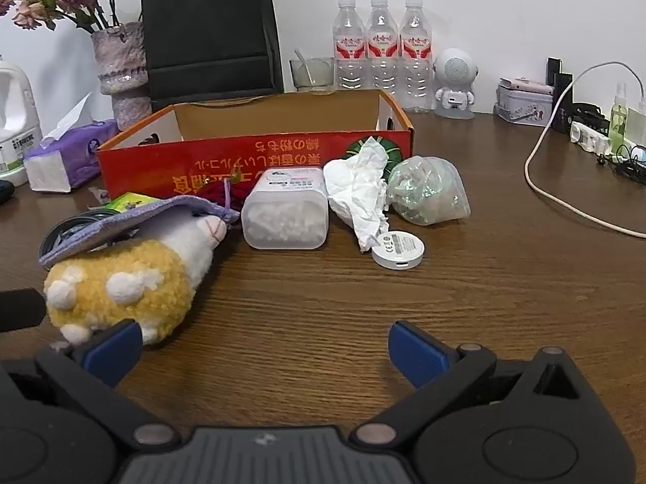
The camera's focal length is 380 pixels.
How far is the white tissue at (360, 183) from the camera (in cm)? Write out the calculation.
Physical span ≈ 6.8 cm
Edges: (346, 159), (388, 228)
Apparent span = sqrt((388 - 346)^2 + (228 - 159)^2) = 81 px
Depth = focal length * physical span / apparent span = 380 * 6.8 / 81 = 31.9 cm
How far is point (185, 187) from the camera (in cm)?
38.1
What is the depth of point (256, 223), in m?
0.291
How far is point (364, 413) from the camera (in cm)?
16.9
